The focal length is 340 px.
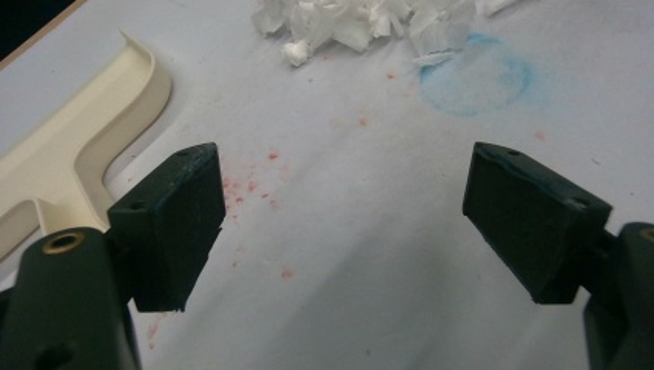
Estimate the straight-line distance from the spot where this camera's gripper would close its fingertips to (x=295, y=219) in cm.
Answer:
4.2

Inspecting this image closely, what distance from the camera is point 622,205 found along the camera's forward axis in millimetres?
106

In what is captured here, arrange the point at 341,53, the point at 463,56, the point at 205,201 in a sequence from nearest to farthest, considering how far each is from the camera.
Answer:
the point at 205,201, the point at 463,56, the point at 341,53

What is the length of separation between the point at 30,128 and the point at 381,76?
0.27 m

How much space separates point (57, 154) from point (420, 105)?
231 mm

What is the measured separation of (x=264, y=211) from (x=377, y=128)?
0.204 ft

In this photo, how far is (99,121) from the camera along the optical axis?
222 millimetres

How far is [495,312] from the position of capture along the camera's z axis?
0.339 feet

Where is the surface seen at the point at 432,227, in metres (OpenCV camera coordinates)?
(0.038, 0.015, 0.122)

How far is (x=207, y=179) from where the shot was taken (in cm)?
9.6

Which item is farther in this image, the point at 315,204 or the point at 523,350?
the point at 315,204

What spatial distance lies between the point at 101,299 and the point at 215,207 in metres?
0.05

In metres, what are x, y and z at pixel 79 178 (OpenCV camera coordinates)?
(-0.125, -0.004, 0.168)

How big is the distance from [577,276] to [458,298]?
44 mm

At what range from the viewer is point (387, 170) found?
138 mm

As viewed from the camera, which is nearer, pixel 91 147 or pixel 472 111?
pixel 472 111

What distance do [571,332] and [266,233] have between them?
0.358ft

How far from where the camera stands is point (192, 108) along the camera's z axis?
0.20m

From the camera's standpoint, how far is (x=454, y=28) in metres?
0.16

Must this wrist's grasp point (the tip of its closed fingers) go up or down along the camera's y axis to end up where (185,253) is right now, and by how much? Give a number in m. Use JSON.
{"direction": "down", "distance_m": 0.021}

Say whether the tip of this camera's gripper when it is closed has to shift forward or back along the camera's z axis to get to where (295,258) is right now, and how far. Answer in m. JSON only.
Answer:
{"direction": "forward", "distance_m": 0.025}

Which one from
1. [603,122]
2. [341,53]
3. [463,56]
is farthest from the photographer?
[341,53]

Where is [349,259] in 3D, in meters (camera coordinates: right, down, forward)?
(0.008, 0.028, 0.126)

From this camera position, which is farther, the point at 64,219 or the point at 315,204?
the point at 64,219

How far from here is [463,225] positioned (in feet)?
0.39

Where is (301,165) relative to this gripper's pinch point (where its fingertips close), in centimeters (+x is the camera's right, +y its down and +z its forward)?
(-1.6, -0.4, 4.6)

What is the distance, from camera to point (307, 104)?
171 mm
